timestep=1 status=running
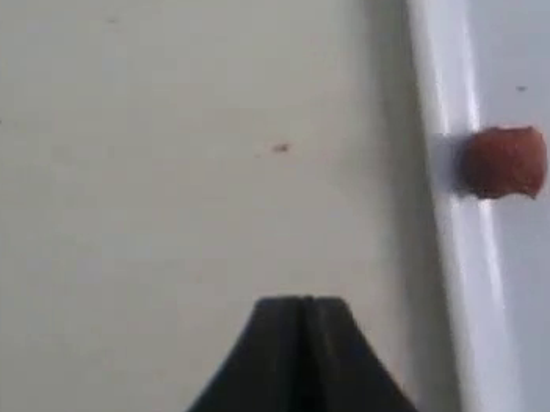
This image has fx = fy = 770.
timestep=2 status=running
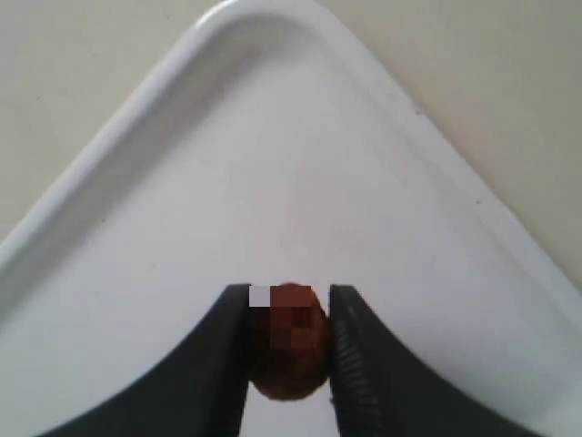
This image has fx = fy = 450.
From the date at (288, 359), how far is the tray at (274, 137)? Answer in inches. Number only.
3
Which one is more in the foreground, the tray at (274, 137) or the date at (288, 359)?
date
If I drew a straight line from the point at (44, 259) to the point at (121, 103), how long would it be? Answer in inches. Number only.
3
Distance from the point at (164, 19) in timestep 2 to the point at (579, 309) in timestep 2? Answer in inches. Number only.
6
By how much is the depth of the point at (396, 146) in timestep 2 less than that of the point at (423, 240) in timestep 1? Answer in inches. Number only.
4
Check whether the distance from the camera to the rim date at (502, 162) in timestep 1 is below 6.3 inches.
no
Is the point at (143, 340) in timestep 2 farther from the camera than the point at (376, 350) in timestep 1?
no
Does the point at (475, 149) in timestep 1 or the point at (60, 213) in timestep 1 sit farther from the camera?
point at (60, 213) in timestep 1
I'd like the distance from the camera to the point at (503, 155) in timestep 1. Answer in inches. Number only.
9
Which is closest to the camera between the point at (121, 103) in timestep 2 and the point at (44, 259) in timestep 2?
point at (121, 103) in timestep 2
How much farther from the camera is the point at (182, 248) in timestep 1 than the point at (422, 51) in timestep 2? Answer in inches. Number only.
5
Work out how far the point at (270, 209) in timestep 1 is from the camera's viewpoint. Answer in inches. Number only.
10
